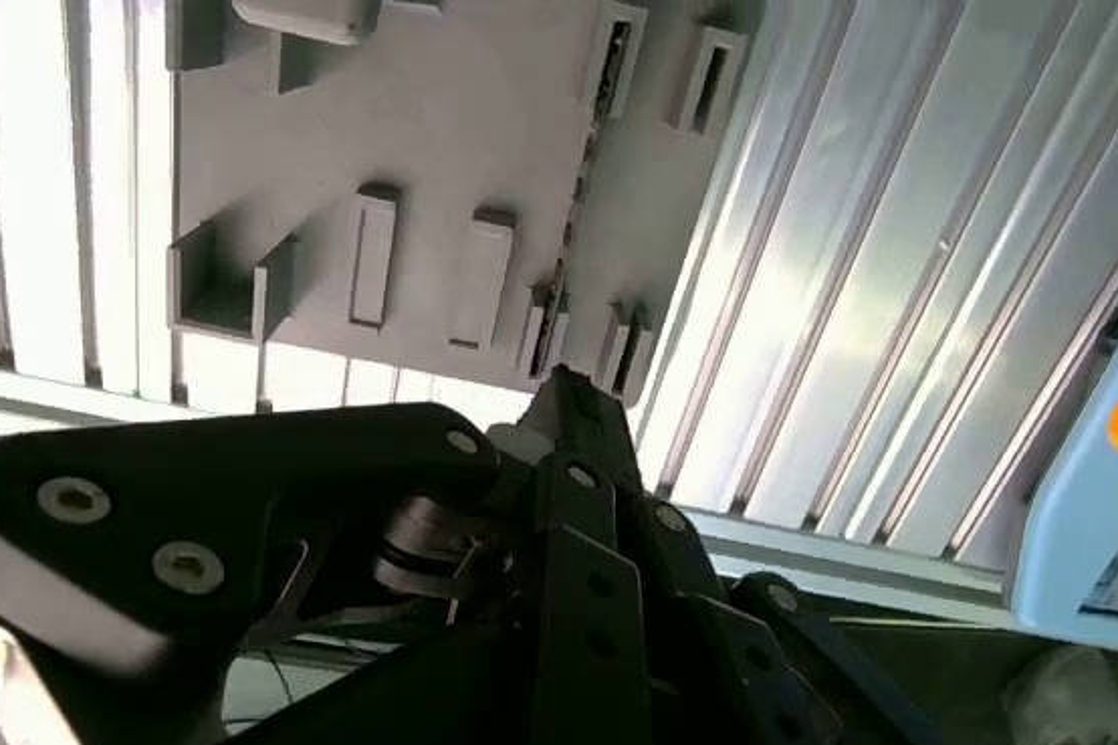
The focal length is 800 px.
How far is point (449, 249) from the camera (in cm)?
33.2
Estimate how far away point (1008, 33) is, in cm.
29.6
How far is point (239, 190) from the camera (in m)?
0.321
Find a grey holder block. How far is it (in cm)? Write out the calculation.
Pixel: (713, 65)
Edges: (682, 74), (735, 89)
Size in the image = sqrt((735 - 682)^2 + (89 - 74)^2) = 55 px
Real size: about 1.9 cm
Distance from the camera = focal length * real size / size in the image = 800 * 1.9 / 55 = 27.6 cm
